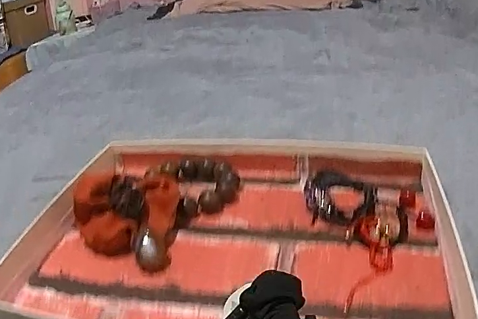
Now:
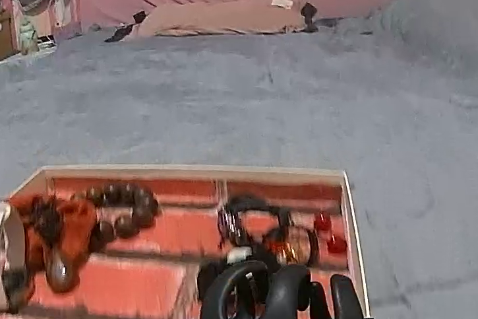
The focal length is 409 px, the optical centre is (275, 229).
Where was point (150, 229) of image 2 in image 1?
[234, 205]
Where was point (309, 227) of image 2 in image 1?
[395, 203]
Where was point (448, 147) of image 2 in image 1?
out of view
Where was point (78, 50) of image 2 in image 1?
[120, 28]
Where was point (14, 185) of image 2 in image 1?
[80, 163]
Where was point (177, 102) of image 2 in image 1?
[237, 78]
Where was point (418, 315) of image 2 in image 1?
out of view
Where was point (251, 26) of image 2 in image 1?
[296, 2]
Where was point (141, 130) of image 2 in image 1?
[205, 106]
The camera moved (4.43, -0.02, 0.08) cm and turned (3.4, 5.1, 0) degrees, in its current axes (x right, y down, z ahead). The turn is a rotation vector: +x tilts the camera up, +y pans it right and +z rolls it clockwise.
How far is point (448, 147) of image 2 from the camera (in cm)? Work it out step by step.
In image 1: out of view, so can't triangulate
Depth ≈ 51.5 cm
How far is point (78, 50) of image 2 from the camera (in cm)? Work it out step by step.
In image 1: (120, 28)
Lens distortion: too large to triangulate
Depth ≈ 120.2 cm
